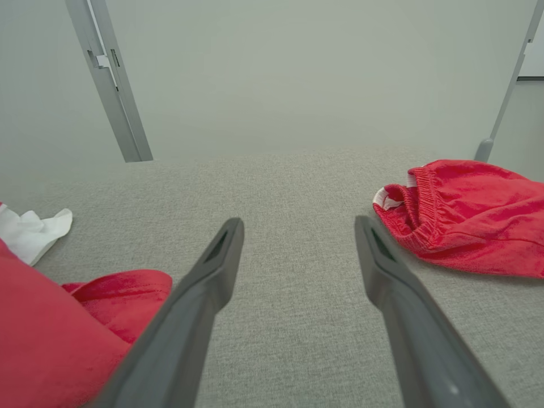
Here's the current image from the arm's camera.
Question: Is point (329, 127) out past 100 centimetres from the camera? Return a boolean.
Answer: False

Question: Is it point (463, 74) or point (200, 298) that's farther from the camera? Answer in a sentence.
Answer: Point (463, 74) is deeper.

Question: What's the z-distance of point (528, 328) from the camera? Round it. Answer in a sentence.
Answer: Its depth is about 19 centimetres.

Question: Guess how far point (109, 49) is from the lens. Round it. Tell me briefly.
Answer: Close to 61 centimetres.

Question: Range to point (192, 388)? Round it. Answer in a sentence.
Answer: The camera is 7 centimetres from point (192, 388).

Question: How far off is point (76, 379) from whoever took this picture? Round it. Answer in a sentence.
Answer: Its depth is about 15 centimetres.

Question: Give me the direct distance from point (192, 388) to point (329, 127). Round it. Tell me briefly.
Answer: About 74 centimetres, straight-line.

